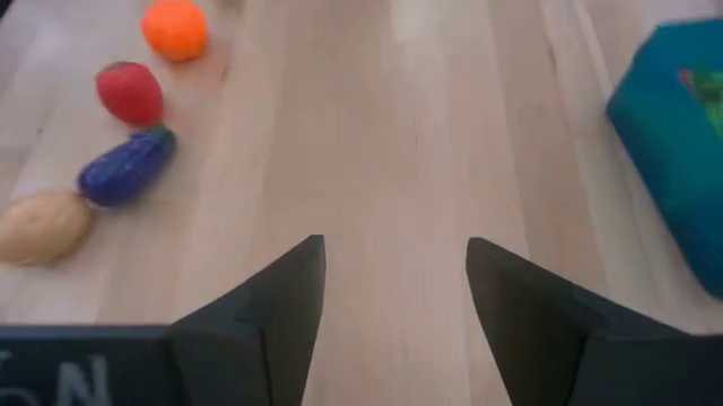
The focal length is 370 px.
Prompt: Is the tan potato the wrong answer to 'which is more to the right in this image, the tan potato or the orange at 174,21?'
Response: yes

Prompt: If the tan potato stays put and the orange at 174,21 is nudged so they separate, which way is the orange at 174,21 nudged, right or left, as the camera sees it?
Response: right

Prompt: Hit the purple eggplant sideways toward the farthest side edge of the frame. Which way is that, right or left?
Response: right

